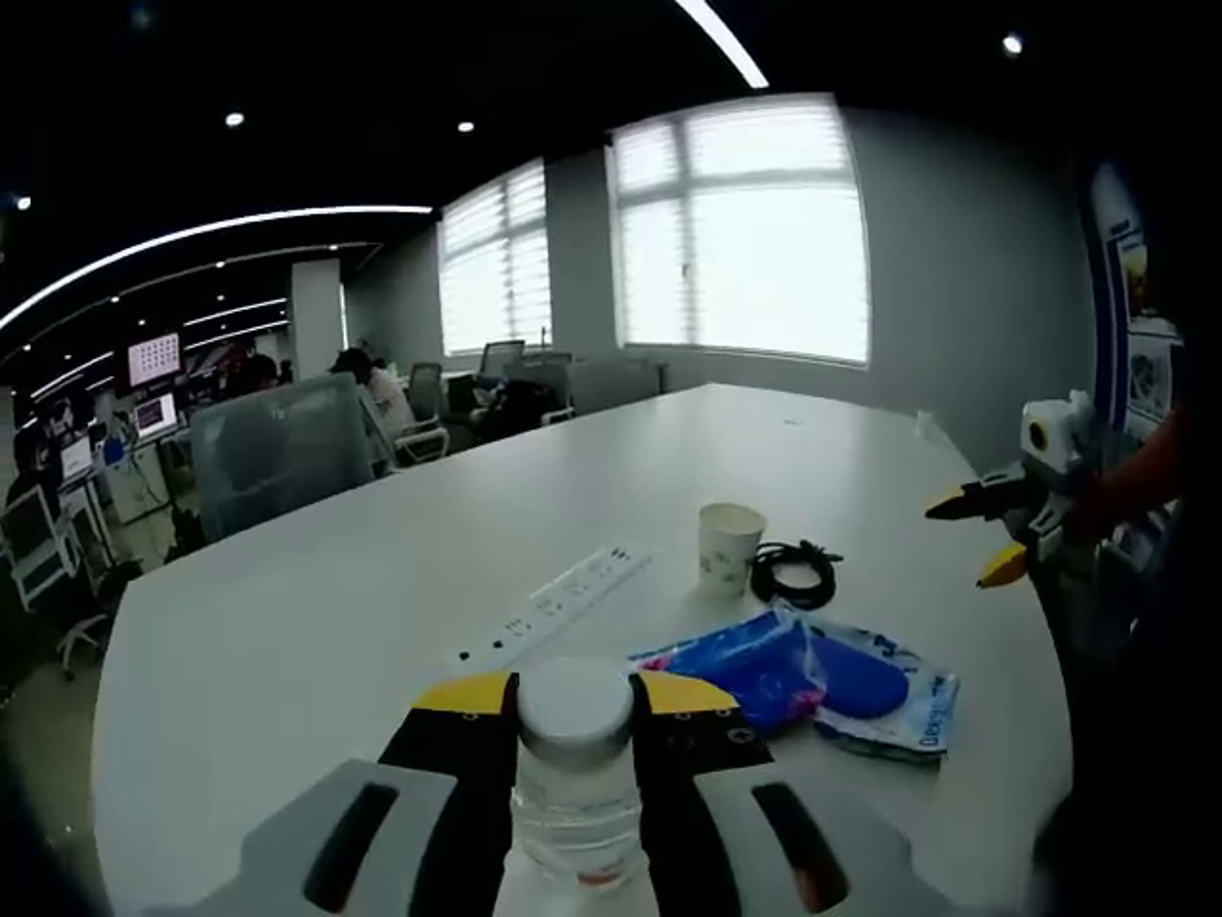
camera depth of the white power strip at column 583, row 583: 0.420 meters
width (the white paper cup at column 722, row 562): 0.055 meters
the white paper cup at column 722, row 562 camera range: 0.375 meters
